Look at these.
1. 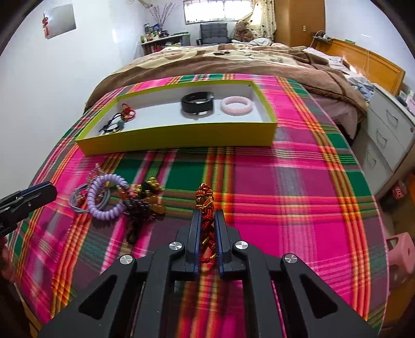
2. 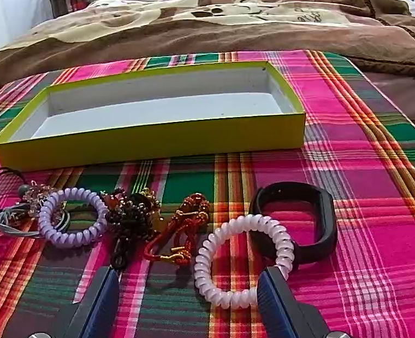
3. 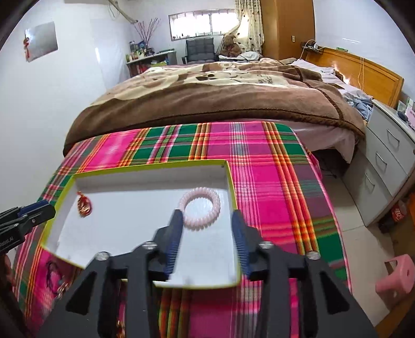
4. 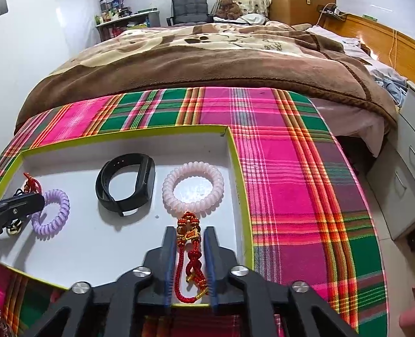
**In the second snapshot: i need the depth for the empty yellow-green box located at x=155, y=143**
10.7 inches.

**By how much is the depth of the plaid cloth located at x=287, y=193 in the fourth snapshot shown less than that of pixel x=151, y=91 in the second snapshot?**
8.7 inches.

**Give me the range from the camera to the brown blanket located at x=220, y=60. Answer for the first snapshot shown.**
28.7 inches.

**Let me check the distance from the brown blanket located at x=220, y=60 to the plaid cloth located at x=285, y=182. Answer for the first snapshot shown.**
34.3 inches.

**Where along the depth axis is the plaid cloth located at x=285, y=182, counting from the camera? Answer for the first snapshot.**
5.7 inches.

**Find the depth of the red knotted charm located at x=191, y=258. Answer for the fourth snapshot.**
4.8 inches.

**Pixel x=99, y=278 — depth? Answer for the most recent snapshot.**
4.6 inches.

